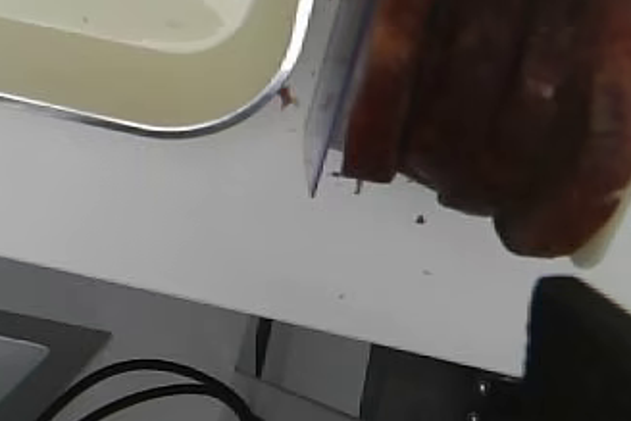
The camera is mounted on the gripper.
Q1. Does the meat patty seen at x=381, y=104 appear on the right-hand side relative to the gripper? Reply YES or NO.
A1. YES.

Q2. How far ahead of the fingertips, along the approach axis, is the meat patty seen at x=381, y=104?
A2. It's 4.8 cm.

